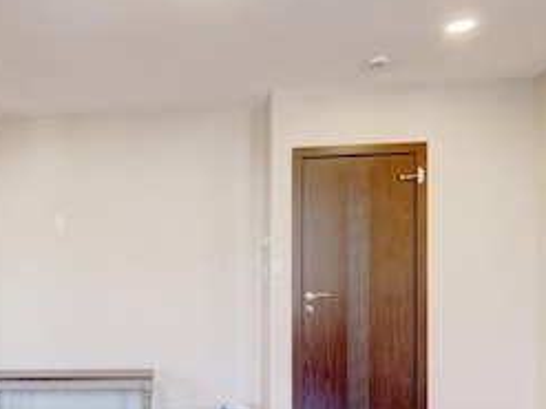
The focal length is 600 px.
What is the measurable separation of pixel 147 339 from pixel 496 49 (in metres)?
3.02

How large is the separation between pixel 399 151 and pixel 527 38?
1.01 m

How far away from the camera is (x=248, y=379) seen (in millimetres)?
4676

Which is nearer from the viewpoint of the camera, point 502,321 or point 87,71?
point 87,71

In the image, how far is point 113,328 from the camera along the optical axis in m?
4.56

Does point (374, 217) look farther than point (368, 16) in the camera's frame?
Yes

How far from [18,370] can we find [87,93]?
7.17ft

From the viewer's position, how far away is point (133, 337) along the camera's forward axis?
4.58 metres

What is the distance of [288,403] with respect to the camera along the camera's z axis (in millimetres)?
4278

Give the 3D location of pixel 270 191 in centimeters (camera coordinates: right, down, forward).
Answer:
(-6, -8, 454)

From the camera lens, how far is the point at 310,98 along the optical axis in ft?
15.2

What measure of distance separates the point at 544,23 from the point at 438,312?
1.91m

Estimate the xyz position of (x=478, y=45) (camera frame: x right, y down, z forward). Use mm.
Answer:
(1127, -894, 4075)

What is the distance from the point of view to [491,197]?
4.81 meters

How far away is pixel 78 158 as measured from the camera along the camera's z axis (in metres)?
4.68

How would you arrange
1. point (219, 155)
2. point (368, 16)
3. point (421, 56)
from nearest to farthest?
1. point (368, 16)
2. point (421, 56)
3. point (219, 155)

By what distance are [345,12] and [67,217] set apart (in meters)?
2.55

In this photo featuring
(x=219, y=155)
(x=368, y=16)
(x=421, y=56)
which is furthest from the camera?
(x=219, y=155)

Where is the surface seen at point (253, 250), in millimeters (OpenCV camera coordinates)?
(-187, 379, 4804)

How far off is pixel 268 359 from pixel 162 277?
1042mm

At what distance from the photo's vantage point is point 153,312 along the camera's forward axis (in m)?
4.63

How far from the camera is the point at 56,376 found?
4.05 meters

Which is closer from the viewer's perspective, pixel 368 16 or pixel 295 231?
pixel 368 16
